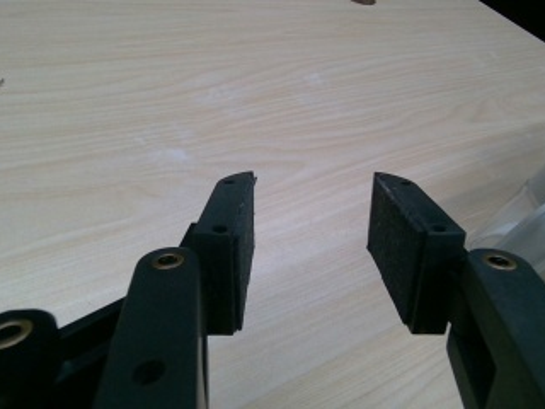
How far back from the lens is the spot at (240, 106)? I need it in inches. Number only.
12.2
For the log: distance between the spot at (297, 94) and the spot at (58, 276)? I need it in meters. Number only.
0.237
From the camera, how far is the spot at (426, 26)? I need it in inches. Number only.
19.6
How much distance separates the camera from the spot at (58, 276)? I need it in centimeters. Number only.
19.3
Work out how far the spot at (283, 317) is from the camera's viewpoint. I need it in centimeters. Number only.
19.9
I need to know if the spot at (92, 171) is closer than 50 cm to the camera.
yes
